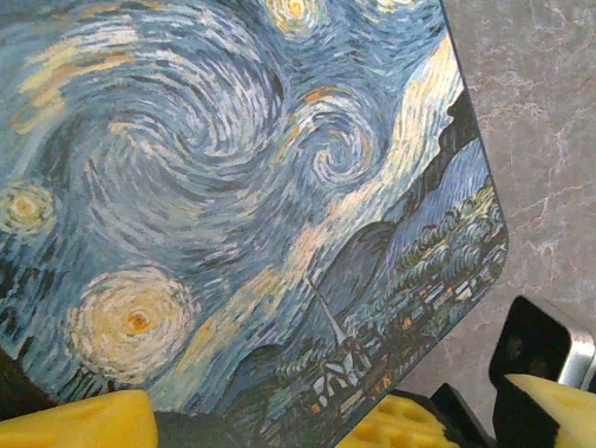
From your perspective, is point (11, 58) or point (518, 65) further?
point (518, 65)

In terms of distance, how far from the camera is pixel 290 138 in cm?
10.6

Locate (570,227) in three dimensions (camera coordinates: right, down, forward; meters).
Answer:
(0.190, 0.002, 0.314)

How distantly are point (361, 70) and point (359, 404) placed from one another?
0.087 meters

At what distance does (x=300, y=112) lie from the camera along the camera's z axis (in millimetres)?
106

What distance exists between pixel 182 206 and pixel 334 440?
73 mm

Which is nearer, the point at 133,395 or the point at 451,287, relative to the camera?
the point at 133,395

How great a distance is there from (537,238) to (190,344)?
0.872ft

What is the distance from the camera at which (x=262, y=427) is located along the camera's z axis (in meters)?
0.107

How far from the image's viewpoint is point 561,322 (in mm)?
164

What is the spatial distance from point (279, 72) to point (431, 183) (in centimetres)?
5.5

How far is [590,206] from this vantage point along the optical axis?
327 millimetres

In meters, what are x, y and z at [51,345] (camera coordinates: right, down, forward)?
(-0.044, 0.022, 0.084)

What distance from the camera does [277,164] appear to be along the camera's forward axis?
4.10 inches

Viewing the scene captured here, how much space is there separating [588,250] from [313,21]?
31.4 cm

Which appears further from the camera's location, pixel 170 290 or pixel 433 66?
pixel 433 66

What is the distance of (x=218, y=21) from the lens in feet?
0.306

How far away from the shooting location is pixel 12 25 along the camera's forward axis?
0.075m

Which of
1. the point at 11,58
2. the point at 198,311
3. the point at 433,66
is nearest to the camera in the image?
the point at 11,58

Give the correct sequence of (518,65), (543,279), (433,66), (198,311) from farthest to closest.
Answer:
(543,279), (518,65), (433,66), (198,311)

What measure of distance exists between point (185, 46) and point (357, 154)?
1.88 inches

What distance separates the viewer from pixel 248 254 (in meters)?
0.103

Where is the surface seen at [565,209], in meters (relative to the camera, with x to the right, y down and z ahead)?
(0.183, -0.010, 0.309)
